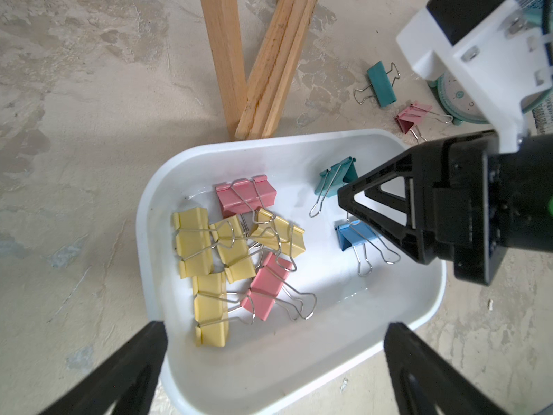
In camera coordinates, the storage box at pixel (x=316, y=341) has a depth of 20.2 cm.
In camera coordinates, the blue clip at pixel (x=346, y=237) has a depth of 24.3 cm.
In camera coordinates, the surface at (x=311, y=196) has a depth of 24.7 cm.
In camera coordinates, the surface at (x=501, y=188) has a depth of 11.3 cm.
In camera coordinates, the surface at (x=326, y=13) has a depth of 29.6 cm.
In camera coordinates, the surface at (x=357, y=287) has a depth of 25.0 cm.
